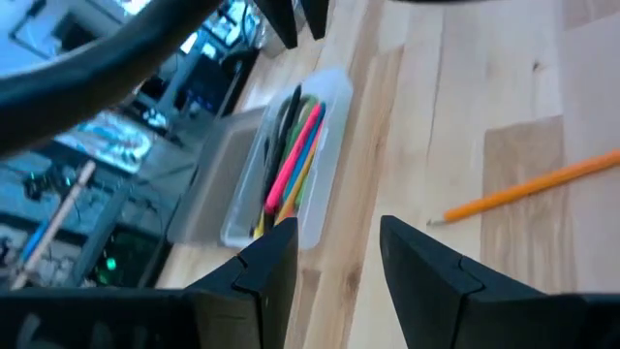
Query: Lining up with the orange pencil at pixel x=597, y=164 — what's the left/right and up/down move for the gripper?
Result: Move 150 mm right and 3 mm up.
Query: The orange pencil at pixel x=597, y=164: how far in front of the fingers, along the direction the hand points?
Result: About 71 mm along the axis.
